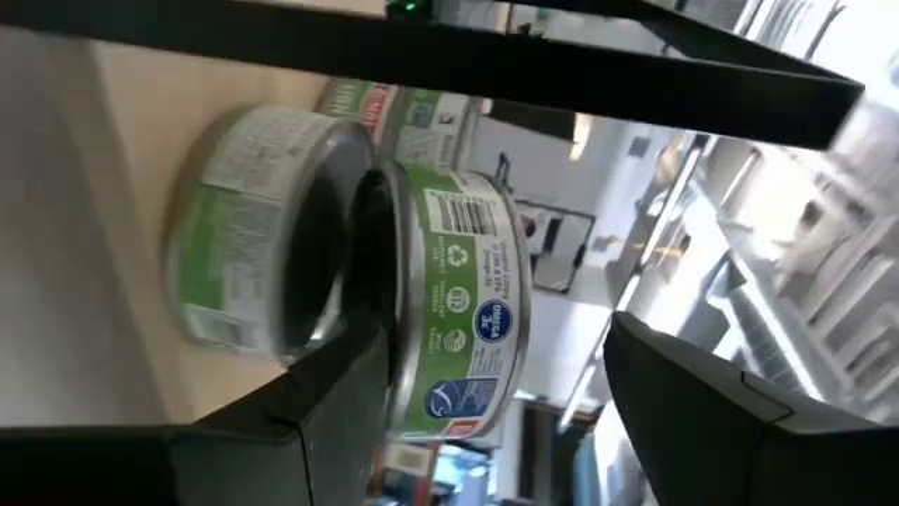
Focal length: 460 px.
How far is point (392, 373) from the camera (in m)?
0.107
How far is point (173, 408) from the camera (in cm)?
15.2
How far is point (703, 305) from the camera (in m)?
2.974
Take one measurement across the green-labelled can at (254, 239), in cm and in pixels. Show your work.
True size ≈ 7.1 cm
Opposite edges: (223, 344), (293, 110)
Size in pixels = sqrt((293 - 223)^2 + (344 - 110)^2) = 244 px
